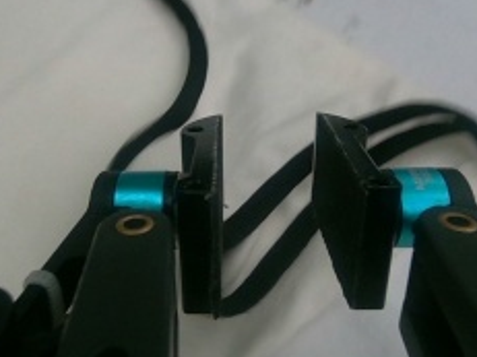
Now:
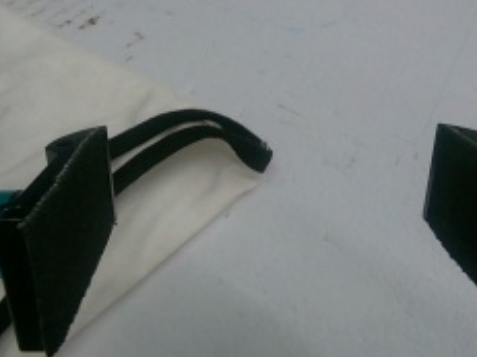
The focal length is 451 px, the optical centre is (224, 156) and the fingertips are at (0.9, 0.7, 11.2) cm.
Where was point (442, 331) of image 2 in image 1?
out of view
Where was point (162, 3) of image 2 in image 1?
out of view
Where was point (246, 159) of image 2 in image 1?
out of view
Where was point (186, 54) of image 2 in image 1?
[404, 46]
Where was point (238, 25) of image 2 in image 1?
[449, 27]
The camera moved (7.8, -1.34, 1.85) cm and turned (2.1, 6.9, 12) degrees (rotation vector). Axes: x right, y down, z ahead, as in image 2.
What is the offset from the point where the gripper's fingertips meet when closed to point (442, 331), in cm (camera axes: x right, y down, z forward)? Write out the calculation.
Same point in image 1: out of view, so can't triangulate
Estimated depth ≈ 14.5 cm
Right of the camera = (x - centre x) · depth / focal length = (442 - 224) · 14.5 / 451 = 7.0 cm
Down from the camera = (y - centre y) · depth / focal length = (331 - 156) · 14.5 / 451 = 5.6 cm
Offset = (right, down, depth) - fingertips = (7.0, 5.6, 14.5) - (0.9, 0.7, 11.2) = (6.1, 4.9, 3.3) cm
Would the fingertips close on that exact spot? no
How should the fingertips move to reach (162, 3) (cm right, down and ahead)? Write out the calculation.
Same point in image 1: out of view, so can't triangulate
Estimated depth ≈ 28.0 cm
Right of the camera = (x - centre x) · depth / focal length = (162 - 224) · 28.0 / 451 = -3.8 cm
Down from the camera = (y - centre y) · depth / focal length = (3 - 156) · 28.0 / 451 = -9.5 cm
Offset = (right, down, depth) - fingertips = (-3.8, -9.5, 28.0) - (0.9, 0.7, 11.2) = (-4.7, -10.2, 16.8) cm
Would the fingertips close on that exact spot? no
